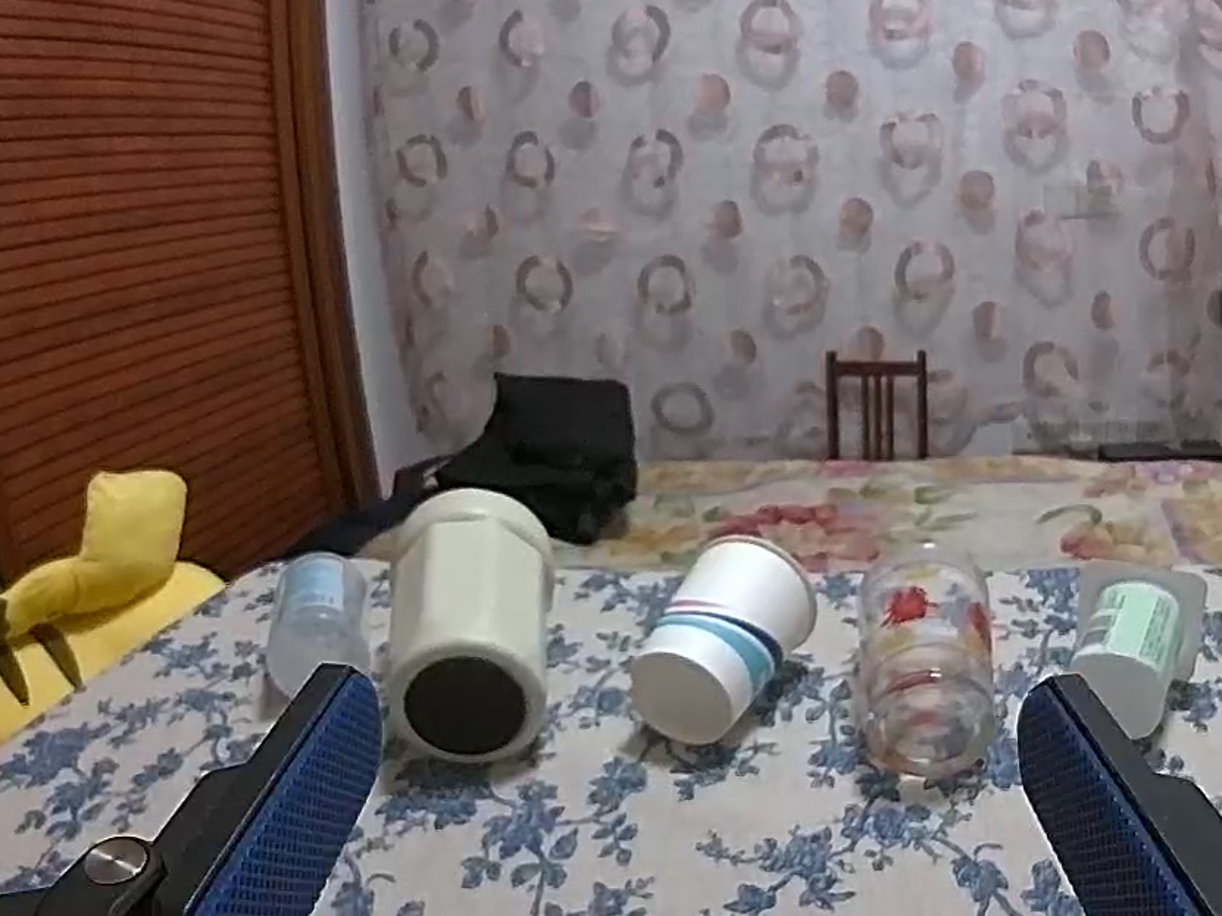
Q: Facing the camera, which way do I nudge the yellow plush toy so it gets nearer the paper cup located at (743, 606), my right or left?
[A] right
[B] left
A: B
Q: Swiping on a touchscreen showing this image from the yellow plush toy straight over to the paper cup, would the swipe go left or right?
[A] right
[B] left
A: A
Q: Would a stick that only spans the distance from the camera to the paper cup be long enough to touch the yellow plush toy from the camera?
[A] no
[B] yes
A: A
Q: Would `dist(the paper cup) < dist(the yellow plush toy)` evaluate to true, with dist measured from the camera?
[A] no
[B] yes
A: B
